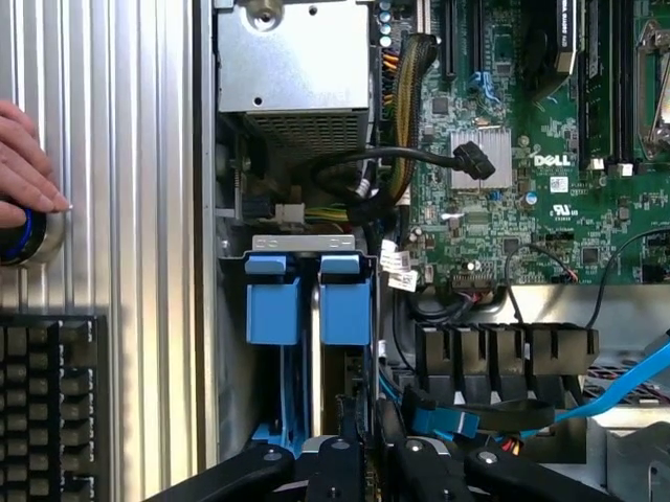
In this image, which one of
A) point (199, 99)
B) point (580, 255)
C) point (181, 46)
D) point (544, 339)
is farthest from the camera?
point (181, 46)

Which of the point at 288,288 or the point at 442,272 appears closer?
the point at 288,288

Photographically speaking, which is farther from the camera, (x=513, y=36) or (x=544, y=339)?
(x=513, y=36)

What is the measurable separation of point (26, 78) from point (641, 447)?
50.4 centimetres

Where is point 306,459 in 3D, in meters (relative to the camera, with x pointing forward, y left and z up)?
(0.108, 0.007, -0.054)

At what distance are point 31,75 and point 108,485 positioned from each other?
13.93 inches

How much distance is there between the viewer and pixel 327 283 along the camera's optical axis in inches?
7.03

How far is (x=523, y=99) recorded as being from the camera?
30.8 cm

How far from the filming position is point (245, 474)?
0.310 feet

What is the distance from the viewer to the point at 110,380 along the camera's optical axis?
34.6 centimetres

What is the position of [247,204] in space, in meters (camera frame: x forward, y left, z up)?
(0.194, 0.041, 0.024)

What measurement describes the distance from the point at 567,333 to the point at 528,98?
0.18 m

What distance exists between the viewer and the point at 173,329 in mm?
346

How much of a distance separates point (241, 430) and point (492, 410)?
121 millimetres

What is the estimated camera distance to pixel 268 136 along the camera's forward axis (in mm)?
204

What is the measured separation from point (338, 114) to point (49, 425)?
0.32 m

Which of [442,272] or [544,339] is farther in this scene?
[442,272]

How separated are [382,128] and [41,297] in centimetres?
31.8

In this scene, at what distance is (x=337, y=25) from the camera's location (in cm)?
16.8

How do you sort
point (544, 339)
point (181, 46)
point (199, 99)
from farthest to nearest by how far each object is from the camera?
point (181, 46), point (544, 339), point (199, 99)

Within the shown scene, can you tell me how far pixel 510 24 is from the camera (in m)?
0.31

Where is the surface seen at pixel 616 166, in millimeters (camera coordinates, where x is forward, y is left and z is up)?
(289, -200, 63)

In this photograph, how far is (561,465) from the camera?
0.752 feet
